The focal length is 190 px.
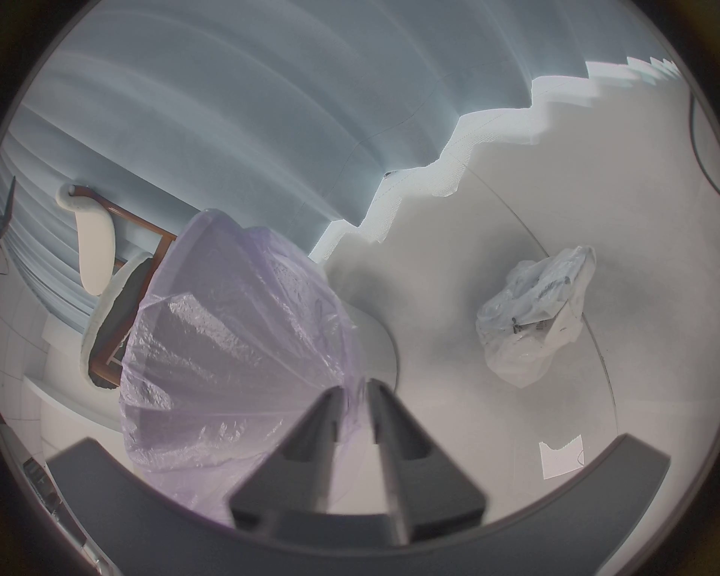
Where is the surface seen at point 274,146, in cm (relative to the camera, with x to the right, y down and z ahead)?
(-12.7, -21.6, 24.0)

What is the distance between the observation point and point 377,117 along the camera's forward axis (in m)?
0.24

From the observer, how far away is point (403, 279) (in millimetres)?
283

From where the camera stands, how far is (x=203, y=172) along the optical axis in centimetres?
29.5

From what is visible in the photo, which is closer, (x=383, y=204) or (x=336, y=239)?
(x=383, y=204)

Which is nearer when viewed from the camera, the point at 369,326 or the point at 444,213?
the point at 369,326

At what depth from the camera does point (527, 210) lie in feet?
0.61

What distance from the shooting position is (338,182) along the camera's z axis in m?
0.32

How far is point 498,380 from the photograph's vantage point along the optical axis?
0.501 feet

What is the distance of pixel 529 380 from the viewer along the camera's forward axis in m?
0.13

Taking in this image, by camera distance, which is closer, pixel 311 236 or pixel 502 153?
pixel 502 153

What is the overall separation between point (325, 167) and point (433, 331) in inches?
12.14

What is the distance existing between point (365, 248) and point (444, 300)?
20.5 centimetres

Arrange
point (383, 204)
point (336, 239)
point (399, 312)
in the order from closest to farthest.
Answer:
point (399, 312), point (383, 204), point (336, 239)

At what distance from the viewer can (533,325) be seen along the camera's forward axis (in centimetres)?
9.5

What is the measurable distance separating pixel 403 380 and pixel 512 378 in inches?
4.80

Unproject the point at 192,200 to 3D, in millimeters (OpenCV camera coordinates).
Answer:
(-351, -186, 311)

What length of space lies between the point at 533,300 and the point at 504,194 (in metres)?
0.20

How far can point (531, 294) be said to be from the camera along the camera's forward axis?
107 millimetres

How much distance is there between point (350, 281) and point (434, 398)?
0.25m

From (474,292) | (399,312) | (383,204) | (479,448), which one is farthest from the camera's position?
(383,204)

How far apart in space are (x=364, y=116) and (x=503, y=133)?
10.10 inches

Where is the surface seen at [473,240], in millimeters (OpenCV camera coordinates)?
(149, -63, 228)
